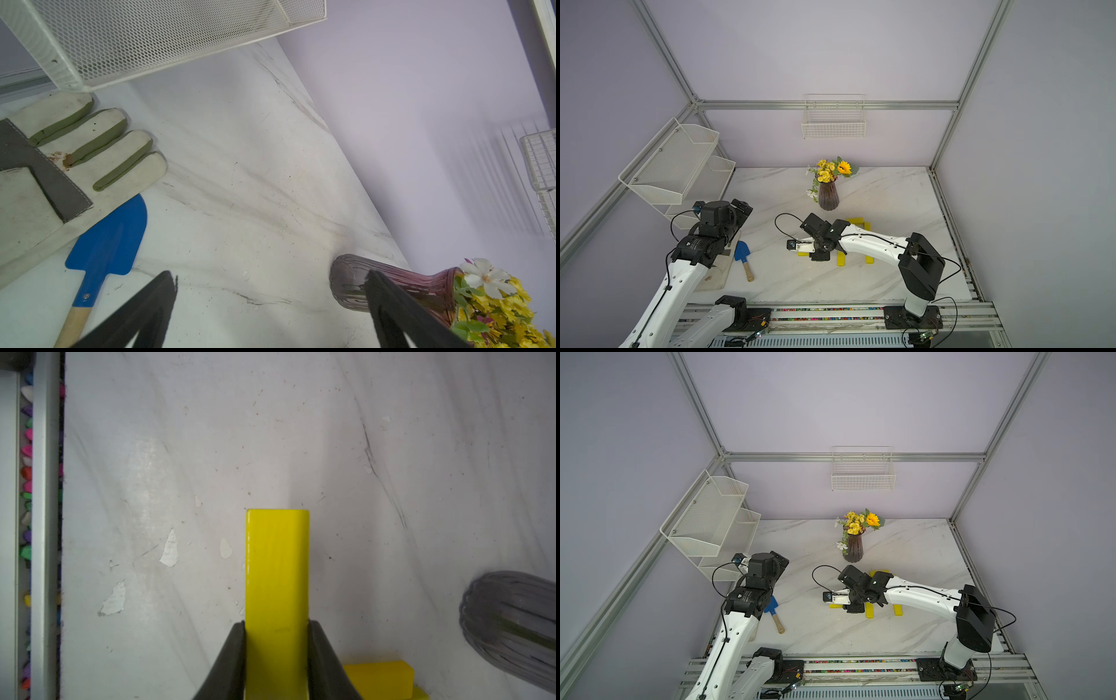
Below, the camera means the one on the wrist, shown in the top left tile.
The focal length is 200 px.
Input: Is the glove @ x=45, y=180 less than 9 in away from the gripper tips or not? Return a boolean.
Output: False
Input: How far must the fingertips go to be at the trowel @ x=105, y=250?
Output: Roughly 248 mm
